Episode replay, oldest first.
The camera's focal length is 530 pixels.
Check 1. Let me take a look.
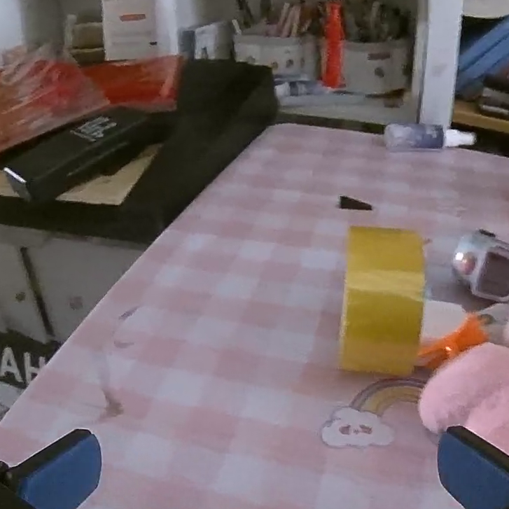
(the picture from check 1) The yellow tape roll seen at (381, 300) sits 269 mm from the camera.
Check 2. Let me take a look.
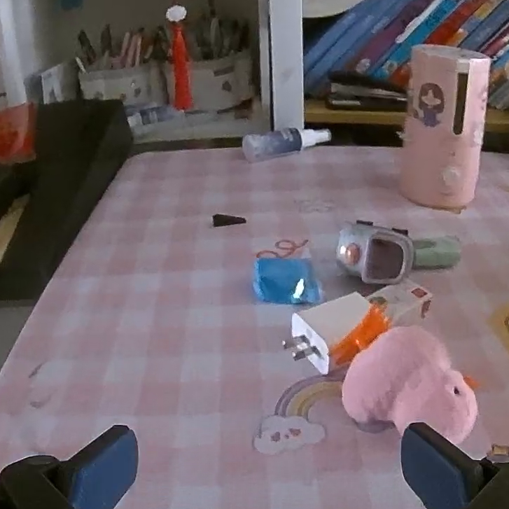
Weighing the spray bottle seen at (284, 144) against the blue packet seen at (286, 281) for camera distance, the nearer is the blue packet.
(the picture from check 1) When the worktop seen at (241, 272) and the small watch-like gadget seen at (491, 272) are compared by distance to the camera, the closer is the small watch-like gadget.
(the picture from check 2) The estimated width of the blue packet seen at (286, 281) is 49 mm.
